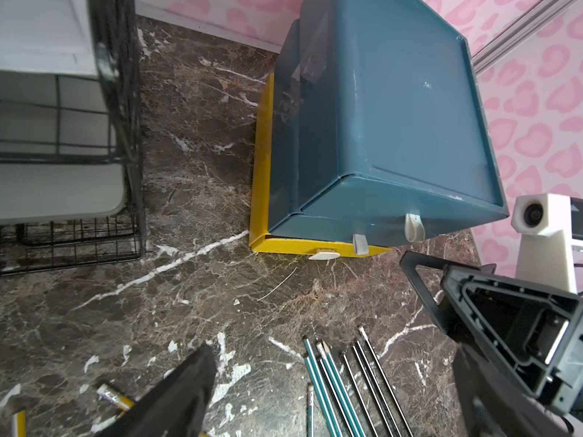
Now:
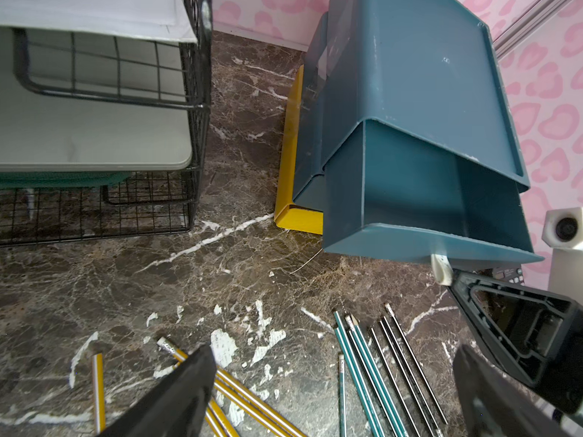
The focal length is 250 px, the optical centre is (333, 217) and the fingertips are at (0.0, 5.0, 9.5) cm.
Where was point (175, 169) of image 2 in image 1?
[102, 216]
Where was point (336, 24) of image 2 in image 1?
[310, 41]
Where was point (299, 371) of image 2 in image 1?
[264, 407]
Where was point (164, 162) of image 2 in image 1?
[88, 211]
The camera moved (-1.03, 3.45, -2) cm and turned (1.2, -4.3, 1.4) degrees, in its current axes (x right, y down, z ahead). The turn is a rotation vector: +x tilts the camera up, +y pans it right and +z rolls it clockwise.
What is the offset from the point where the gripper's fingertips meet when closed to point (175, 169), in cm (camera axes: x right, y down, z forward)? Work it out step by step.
In image 1: (102, 216)
Lens distortion: small
Without the rotation = (102, 216) rotated by (-1.2, 4.3, -1.4) degrees = (135, 226)
Disparity in y = 226 − 169 = 57 px
Pixels from centre = 226 − 217 = 9 px
Depth = (focal length × move down − pixels from centre × move ahead) / disparity = (250 × 3.45 − 9 × (-2)) / 57 = (862.5 − (-18)) / 57 = 880.5 / 57 = 15.4 cm
Right of the camera ≈ -9.7 cm
Down from the camera ≈ -2.8 cm
Offset = (right, down, depth) − fingertips = (-9.7, -2.8, 15.4) − (0.0, 5.0, 9.5) = (-9.7, -7.8, 5.9) cm
If I closed now, would that point be between the fingertips? no
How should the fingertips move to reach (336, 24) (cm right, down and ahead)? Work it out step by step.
In image 1: (310, 41)
Lens distortion: small, but non-square pixels can throw off triangulation
Depth ≈ 23.3 cm
Right of the camera ≈ 0.3 cm
Down from the camera ≈ -16.9 cm
Offset = (right, down, depth) − fingertips = (0.3, -16.9, 23.3) − (0.0, 5.0, 9.5) = (0.3, -21.9, 13.8) cm
If I closed now, would that point be between the fingertips? no
